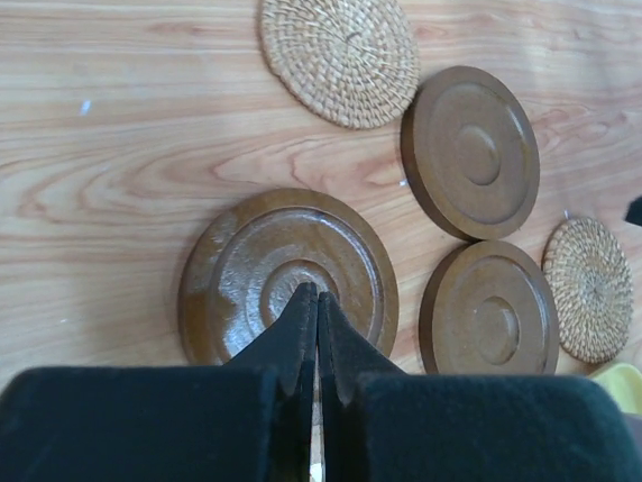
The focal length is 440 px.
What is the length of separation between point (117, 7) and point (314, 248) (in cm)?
13.8

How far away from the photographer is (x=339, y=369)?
0.080 meters

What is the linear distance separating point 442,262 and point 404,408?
0.766ft

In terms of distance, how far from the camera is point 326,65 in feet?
0.757

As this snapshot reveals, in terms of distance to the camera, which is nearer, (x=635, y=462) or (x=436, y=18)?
(x=635, y=462)

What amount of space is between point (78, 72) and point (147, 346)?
0.116 meters

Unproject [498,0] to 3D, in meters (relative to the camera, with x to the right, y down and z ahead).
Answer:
(0.129, -0.175, 0.317)

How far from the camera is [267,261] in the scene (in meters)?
0.199

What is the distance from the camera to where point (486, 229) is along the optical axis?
0.878 feet

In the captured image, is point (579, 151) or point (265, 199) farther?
point (579, 151)

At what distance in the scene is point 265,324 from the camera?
195mm

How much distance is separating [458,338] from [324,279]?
95 mm

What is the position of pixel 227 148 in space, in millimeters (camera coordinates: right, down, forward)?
(-44, -43, 205)

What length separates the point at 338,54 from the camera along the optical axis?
23.6 cm

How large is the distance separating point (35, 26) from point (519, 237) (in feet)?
0.947

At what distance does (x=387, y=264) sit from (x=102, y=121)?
14.8cm

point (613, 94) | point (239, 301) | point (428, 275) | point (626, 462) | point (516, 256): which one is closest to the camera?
point (626, 462)

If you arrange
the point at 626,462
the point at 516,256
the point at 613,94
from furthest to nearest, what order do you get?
1. the point at 613,94
2. the point at 516,256
3. the point at 626,462

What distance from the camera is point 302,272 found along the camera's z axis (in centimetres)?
20.8

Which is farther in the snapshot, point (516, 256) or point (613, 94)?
point (613, 94)

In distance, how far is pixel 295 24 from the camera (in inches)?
8.98

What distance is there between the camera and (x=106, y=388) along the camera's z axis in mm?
33

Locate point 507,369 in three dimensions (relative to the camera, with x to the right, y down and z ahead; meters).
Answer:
(0.115, 0.079, 0.269)
